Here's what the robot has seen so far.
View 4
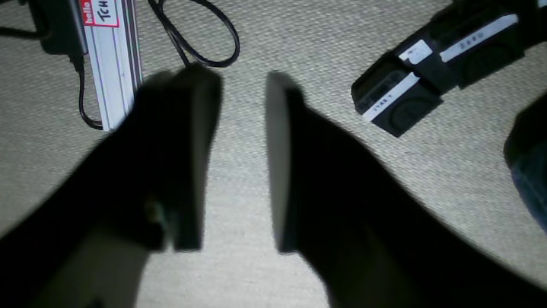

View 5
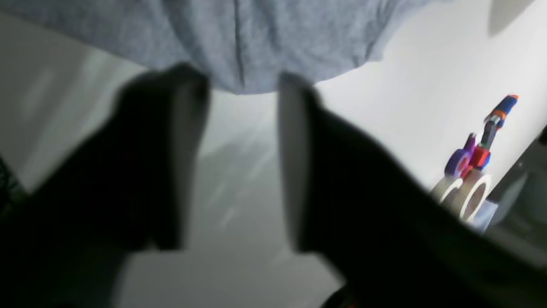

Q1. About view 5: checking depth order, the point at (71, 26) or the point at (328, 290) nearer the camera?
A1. The point at (71, 26).

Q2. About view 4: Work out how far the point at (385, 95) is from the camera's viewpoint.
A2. 63.5 centimetres.

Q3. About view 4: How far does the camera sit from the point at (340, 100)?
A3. 72.7 centimetres.

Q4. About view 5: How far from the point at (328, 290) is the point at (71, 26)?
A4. 55.5 centimetres.

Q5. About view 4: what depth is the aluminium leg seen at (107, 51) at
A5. 55.3 centimetres.

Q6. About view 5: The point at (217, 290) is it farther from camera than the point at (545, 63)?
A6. No.

